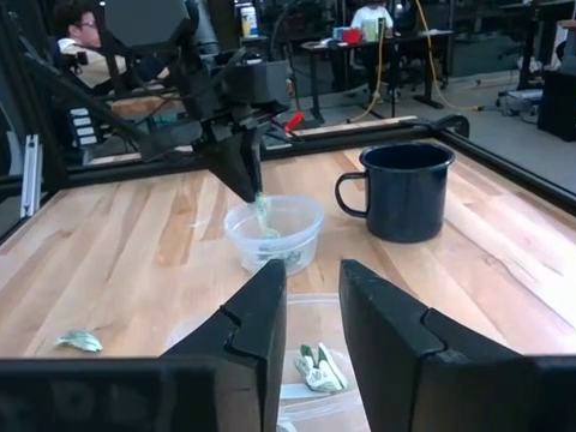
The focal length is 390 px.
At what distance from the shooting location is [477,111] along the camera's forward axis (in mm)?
3838

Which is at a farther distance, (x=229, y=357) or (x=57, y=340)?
(x=57, y=340)

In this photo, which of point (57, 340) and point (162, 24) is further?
point (57, 340)

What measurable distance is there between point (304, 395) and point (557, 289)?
245 millimetres

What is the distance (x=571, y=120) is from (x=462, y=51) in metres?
1.757

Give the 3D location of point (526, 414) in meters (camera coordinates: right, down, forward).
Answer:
(0.024, 0.020, 0.039)

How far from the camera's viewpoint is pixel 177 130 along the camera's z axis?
315mm

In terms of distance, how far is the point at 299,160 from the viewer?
742mm

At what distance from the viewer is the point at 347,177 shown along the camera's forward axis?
0.459m

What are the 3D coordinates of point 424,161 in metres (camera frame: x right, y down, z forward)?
(0.159, -0.064, 0.457)

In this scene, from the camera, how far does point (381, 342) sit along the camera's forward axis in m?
0.076

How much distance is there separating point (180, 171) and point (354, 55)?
3389mm

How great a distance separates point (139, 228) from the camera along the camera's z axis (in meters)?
0.548

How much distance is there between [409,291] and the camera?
0.365 meters

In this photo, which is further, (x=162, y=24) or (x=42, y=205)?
(x=42, y=205)

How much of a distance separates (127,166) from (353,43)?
3101 millimetres

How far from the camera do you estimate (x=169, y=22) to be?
11.20 inches
